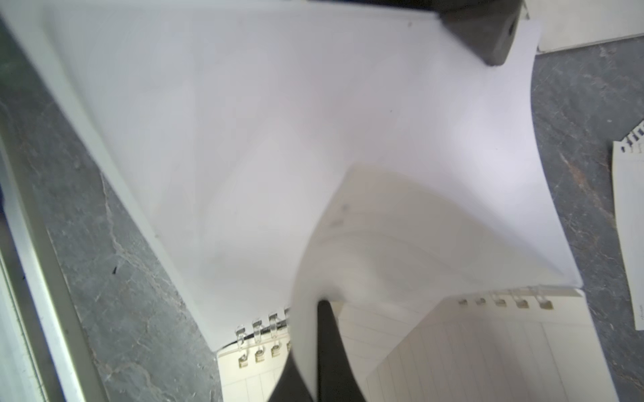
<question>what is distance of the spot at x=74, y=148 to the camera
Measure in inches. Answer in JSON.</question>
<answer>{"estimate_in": 5.6}</answer>
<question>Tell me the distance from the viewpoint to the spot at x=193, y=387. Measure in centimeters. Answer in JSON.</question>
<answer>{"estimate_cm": 14.3}</answer>
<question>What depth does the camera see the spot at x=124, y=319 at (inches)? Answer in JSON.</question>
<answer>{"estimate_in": 5.5}</answer>
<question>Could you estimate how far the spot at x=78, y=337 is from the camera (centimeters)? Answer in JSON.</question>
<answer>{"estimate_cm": 13.1}</answer>
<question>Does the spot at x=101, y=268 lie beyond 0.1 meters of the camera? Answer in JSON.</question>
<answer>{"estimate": true}</answer>
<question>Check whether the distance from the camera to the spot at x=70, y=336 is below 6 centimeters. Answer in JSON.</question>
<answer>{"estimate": false}</answer>
